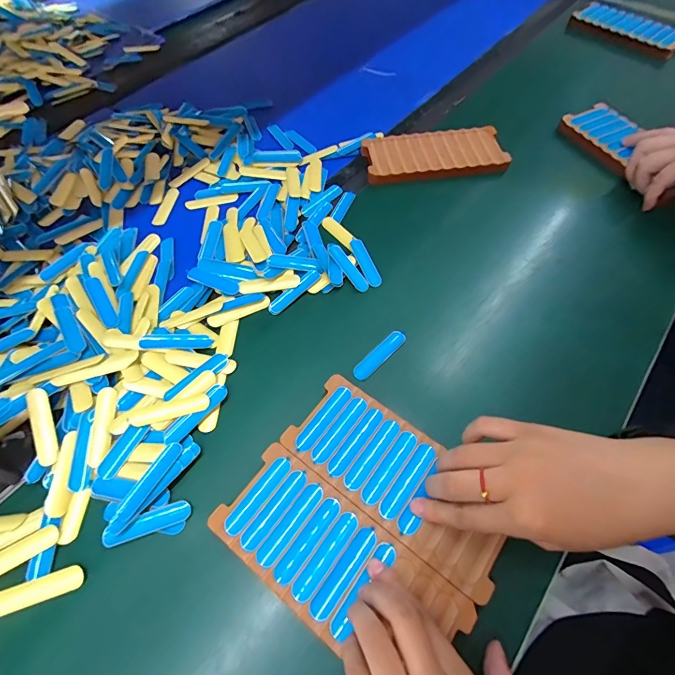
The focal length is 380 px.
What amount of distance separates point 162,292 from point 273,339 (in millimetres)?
130

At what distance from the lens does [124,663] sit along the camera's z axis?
9.79 inches

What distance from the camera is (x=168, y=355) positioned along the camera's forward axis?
349mm

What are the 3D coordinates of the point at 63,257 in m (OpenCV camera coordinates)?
(-0.298, -0.087, 0.418)

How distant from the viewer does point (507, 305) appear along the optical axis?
1.282ft

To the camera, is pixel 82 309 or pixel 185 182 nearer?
pixel 82 309

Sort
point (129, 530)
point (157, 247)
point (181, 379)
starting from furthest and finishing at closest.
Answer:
point (157, 247)
point (181, 379)
point (129, 530)

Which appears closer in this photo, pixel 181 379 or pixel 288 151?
pixel 181 379

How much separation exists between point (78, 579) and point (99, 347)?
0.593 ft

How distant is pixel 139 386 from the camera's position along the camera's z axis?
0.332 metres

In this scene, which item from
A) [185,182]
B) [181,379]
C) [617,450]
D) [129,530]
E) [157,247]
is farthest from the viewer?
[185,182]

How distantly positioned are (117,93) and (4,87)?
0.552 ft

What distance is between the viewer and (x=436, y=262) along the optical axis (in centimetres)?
45.5

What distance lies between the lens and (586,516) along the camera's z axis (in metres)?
0.206

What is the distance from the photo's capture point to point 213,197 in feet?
1.540

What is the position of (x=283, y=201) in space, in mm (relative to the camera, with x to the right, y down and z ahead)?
(-64, -160, 453)

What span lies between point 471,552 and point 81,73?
0.881 m

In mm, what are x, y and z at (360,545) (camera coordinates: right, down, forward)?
(16, 143, 265)

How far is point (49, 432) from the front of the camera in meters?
0.313

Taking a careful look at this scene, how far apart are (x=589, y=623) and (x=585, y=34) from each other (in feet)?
2.960

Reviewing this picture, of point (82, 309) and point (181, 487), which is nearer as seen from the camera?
point (181, 487)

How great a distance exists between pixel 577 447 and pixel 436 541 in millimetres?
111

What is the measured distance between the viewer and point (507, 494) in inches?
8.56
